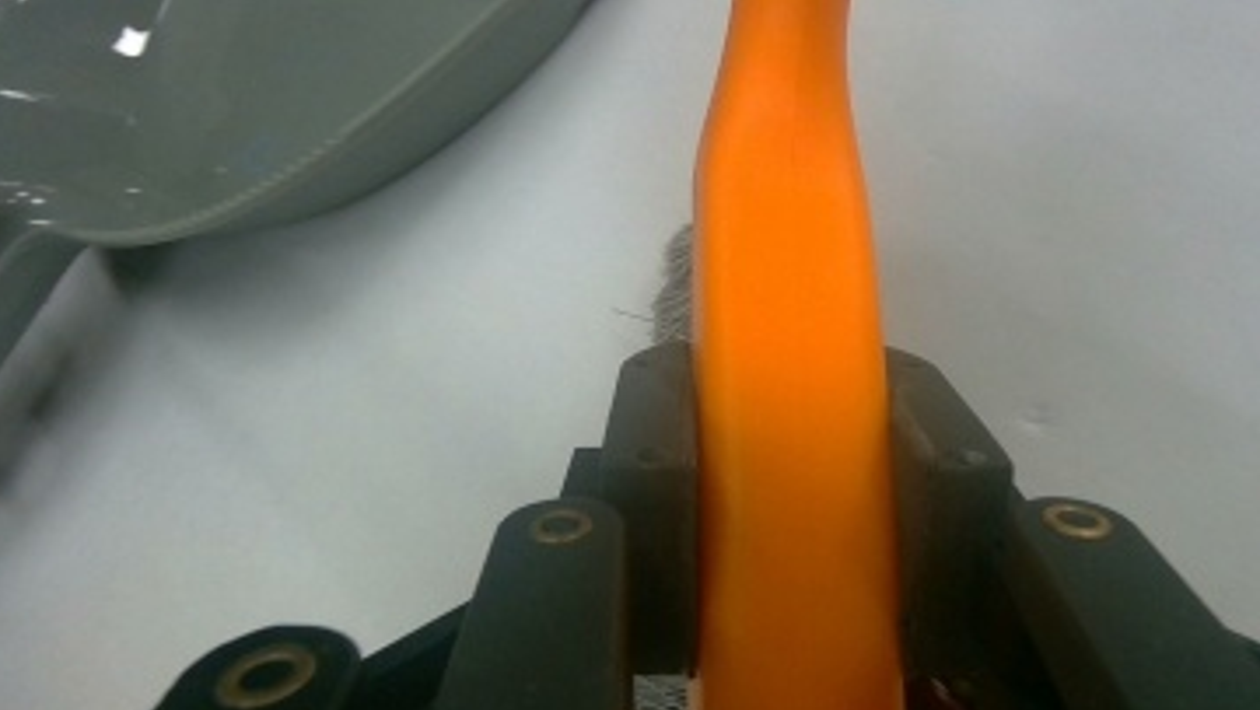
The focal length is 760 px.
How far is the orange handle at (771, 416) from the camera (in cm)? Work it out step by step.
Physical span: about 2.0 cm
Endpoints: (701, 416), (887, 416)
Apparent span = 887 - 701 = 186 px
Distance from the camera = focal length * physical span / apparent span = 760 * 2.0 / 186 = 8.2 cm
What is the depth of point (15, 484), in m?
0.207
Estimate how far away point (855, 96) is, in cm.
16.1
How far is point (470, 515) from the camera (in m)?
0.161
